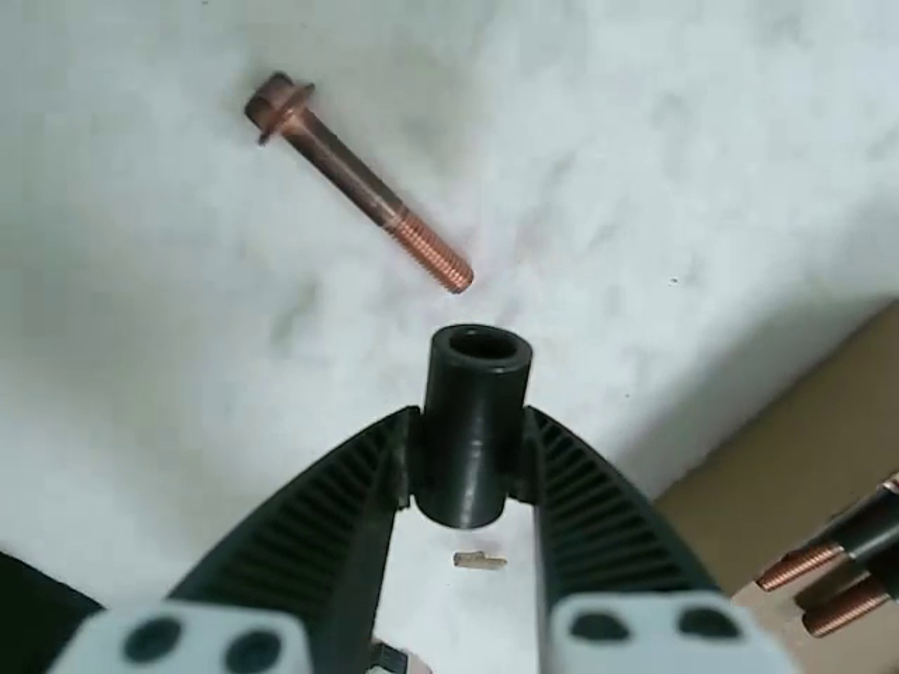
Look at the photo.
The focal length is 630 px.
The estimated depth of the sleeve from the camera is 119mm.
The physical width of the sleeve comes out to 19mm.
Judging from the image, the sleeve is about 42mm long.
